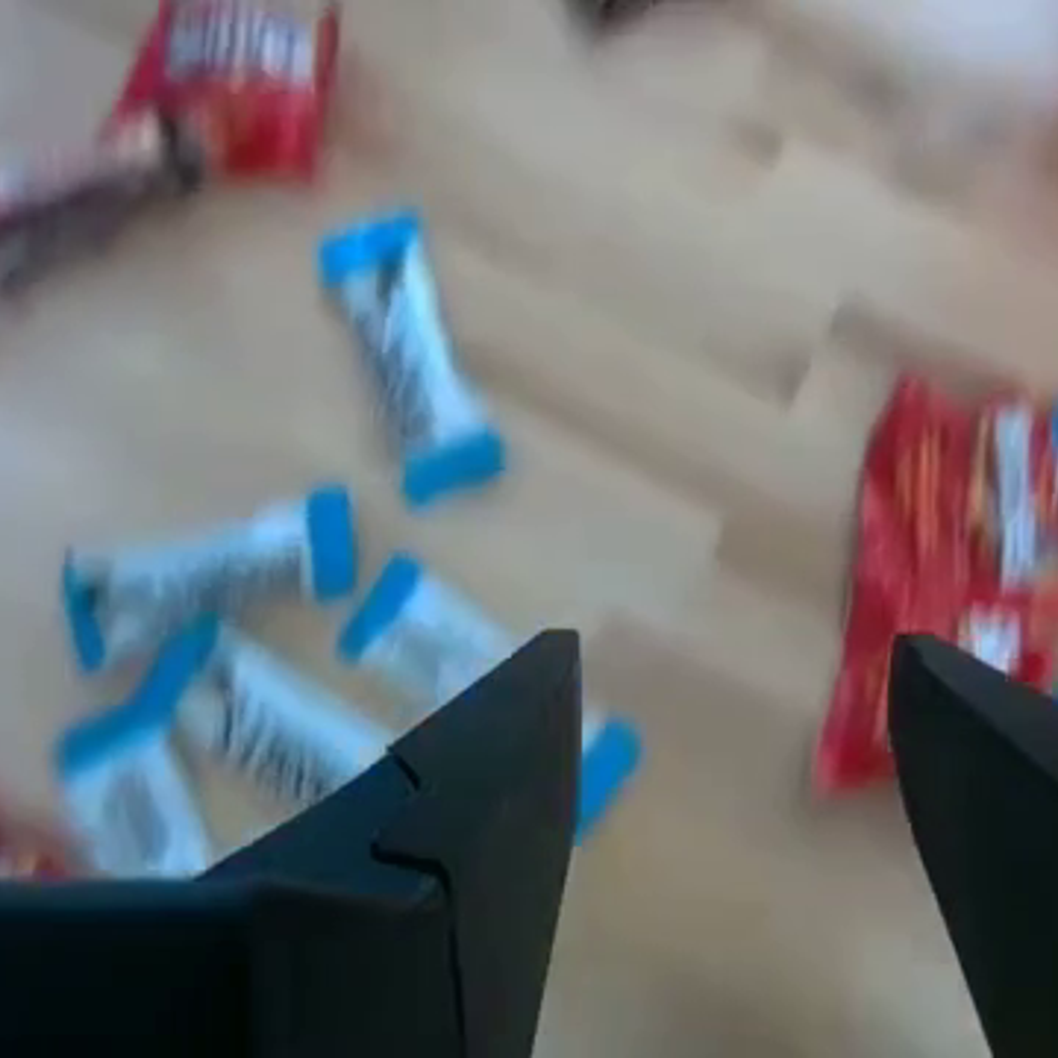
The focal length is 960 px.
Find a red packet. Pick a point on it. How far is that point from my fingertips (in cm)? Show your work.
Where the fingertips would meet: at (765, 686), depth ≈ 10.9 cm
Red packet: at (236, 63), depth ≈ 31.5 cm
Forward = object depth − fingertip depth = 31.5 − 10.9 = 20.6 cm
Right of the fingertips ≈ -15.5 cm
Down from the fingertips ≈ -17.1 cm
Total distance = √(forward² + right² + down²) = √(20.6² + (-15.5)² + (-17.1)²) = 30.9 cm
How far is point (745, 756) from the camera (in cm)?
29.1
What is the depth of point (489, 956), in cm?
6.7
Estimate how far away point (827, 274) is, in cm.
32.6
